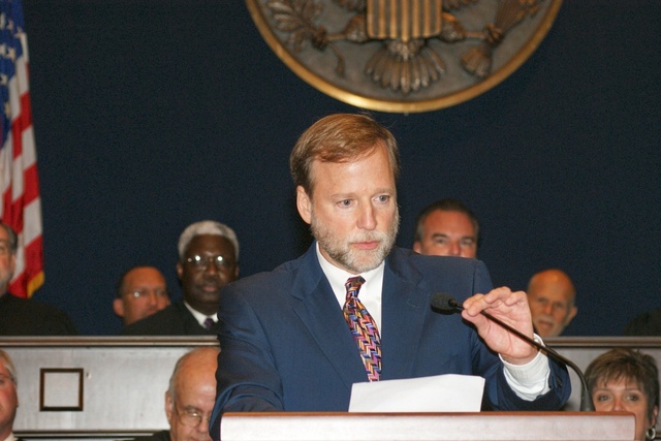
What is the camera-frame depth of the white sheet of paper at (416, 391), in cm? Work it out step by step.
Opposite edges: (350, 394), (484, 393)
Real size across the line of sight: about 27.8 cm
Size in the image = sqrt((484 - 350)^2 + (394 - 393)^2) = 134 px
Focal length: about 2170 px
Distance from the camera = focal length * real size / size in the image = 2170 * 27.8 / 134 = 450.2 cm
